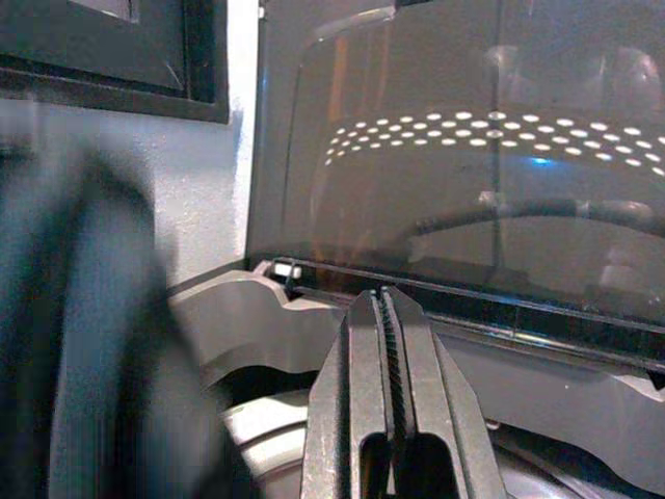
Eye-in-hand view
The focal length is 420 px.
How far are the spot at pixel (189, 34) and the spot at pixel (456, 133) from each other? (Unit: cm)
Around 39.2 cm

How far are the spot at pixel (224, 338) and the spot at pixel (577, 139) from each other? (Unit: cm)
Around 33.2 cm

How far are the spot at pixel (258, 188) and the spot at pixel (566, 366) from each other? (Unit: cm)
Around 31.4 cm

Figure out whether the spot at pixel (224, 338) or the spot at pixel (566, 366) is nearer the camera.
The spot at pixel (566, 366)

Which one is less deep in the scene, the spot at pixel (549, 331) or the spot at pixel (258, 188)?
The spot at pixel (549, 331)

